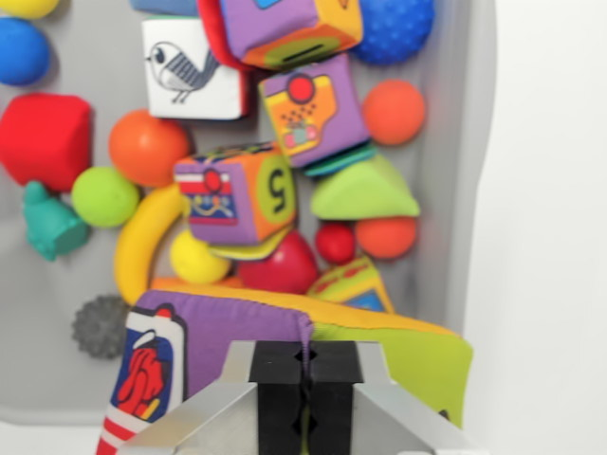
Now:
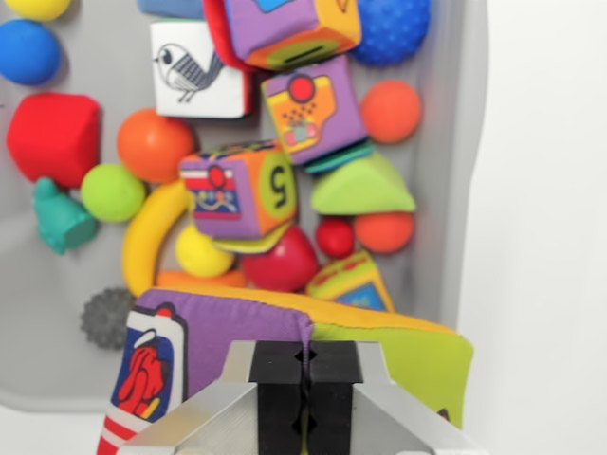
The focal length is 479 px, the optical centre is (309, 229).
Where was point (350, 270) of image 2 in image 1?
[351, 277]
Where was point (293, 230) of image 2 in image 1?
[292, 236]
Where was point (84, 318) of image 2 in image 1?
[76, 327]
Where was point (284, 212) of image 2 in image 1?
[282, 217]
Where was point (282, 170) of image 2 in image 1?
[280, 173]
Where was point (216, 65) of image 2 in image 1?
[211, 64]
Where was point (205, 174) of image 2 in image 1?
[200, 178]
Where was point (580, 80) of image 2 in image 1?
[589, 79]
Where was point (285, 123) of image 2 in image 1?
[283, 125]
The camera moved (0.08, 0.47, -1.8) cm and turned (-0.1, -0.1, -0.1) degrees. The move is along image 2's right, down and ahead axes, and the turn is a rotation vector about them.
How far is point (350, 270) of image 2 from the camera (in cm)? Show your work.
Same point in image 1: (351, 277)
Lens distortion: small
Corrected for the turn = (351, 277) rotated by (0.1, 0.1, 0.1) degrees = (352, 276)
Parallax in y = 276 − 270 = 6 px, too small to triangulate
Depth by eye ≈ 49.8 cm
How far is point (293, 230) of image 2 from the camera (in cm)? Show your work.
Same point in image 1: (292, 236)
Lens distortion: small
Corrected for the turn = (292, 236) rotated by (0.1, 0.1, 0.1) degrees = (293, 235)
Parallax in y = 235 − 230 = 5 px, too small to triangulate
Depth by eye ≈ 50.8 cm
